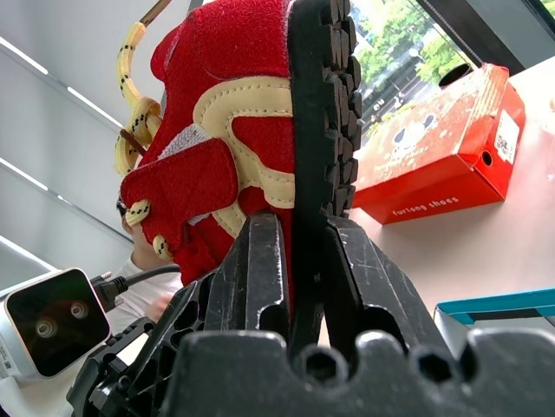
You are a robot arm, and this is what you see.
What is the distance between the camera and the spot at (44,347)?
Approximately 15.5 cm

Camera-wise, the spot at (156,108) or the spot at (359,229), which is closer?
The spot at (359,229)

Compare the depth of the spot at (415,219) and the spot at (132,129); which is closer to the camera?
The spot at (132,129)

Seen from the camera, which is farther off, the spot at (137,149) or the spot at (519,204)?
The spot at (519,204)

